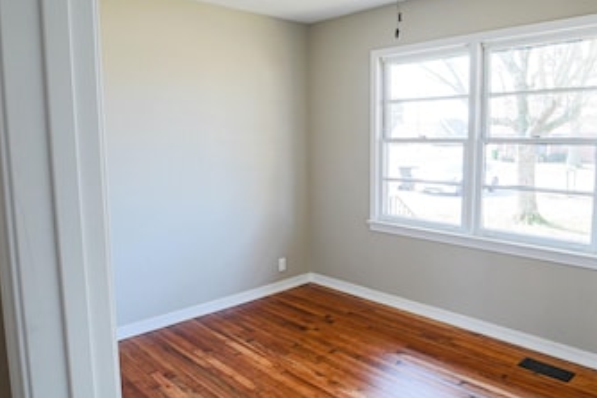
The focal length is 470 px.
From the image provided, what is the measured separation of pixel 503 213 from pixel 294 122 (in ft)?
6.86

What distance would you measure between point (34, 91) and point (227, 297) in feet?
12.0

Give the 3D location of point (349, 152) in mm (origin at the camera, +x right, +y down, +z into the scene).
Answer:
(479, -434, 4317)

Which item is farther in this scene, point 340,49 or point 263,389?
point 340,49

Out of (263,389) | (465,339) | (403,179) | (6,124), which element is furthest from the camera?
(403,179)

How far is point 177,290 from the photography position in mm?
3874

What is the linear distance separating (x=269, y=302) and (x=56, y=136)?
3712mm

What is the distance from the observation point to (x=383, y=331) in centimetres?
361

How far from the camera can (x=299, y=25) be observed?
4448 mm

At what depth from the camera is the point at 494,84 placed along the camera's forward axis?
333 centimetres

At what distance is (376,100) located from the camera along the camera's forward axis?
4045mm

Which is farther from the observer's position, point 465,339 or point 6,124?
point 465,339

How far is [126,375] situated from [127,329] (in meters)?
0.63

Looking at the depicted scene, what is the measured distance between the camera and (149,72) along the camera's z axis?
3.53 meters

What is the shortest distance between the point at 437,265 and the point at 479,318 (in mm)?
509

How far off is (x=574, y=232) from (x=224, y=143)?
274 cm

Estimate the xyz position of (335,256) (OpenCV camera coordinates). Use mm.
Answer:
(367, 555, 4578)

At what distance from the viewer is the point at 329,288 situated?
462 cm

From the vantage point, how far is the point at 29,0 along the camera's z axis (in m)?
0.67

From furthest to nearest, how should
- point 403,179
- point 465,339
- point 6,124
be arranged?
point 403,179
point 465,339
point 6,124

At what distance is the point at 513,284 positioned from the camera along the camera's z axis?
10.8 feet

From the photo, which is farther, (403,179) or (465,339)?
(403,179)

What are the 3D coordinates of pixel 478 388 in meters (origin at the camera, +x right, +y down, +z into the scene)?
(1.07, 1.12, 2.76)
